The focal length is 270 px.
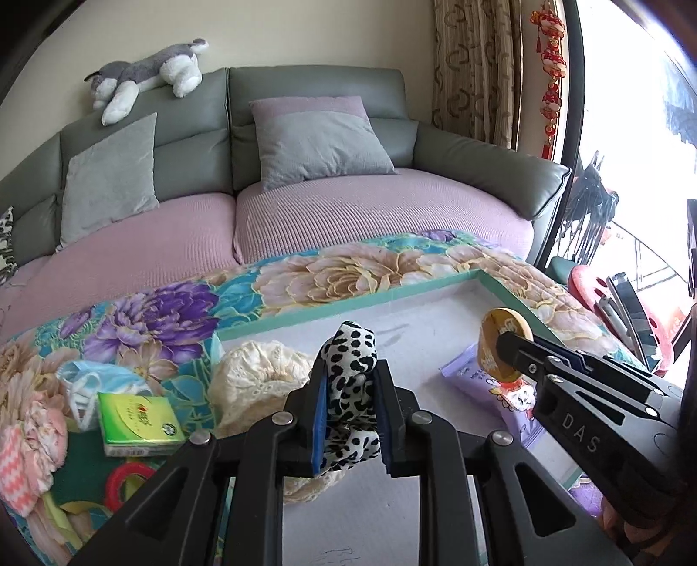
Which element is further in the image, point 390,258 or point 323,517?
point 390,258

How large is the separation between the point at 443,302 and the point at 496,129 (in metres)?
1.091

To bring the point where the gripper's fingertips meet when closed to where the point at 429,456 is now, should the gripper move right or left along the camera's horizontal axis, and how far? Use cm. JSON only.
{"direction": "right", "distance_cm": 2.1}

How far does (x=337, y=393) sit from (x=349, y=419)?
1.3cm

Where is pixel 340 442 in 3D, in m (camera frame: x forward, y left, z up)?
(0.107, 0.003, -0.063)

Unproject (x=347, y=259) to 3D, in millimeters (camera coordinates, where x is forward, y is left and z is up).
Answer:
(360, 0, 54)

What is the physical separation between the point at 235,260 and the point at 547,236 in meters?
0.974

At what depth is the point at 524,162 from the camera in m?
0.652

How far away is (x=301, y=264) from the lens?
350 millimetres

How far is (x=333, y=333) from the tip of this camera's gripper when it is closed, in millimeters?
112

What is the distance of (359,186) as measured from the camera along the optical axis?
0.625 m

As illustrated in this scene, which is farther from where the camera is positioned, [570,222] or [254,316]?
[570,222]

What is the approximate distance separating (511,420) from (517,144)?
1.211 m

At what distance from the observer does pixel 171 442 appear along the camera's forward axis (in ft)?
0.450

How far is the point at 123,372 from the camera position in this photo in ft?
0.540

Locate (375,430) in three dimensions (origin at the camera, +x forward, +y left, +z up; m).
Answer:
(0.114, -0.013, -0.061)

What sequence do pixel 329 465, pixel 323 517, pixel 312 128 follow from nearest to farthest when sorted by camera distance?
pixel 329 465, pixel 323 517, pixel 312 128

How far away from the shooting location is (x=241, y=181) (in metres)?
0.800

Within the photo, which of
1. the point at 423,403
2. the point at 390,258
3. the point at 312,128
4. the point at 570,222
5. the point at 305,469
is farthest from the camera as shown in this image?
the point at 570,222

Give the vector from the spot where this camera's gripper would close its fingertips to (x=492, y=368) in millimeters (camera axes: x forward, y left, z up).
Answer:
(24, -96, -11)

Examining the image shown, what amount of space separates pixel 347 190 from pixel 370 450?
1.908 feet

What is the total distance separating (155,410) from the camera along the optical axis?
0.486 feet

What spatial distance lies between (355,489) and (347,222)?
42.5 cm

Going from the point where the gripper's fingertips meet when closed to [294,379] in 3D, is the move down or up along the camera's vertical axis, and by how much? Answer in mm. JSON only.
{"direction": "down", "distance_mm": 22}

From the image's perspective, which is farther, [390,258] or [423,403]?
[390,258]

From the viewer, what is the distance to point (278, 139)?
0.643 m

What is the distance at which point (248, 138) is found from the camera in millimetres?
747
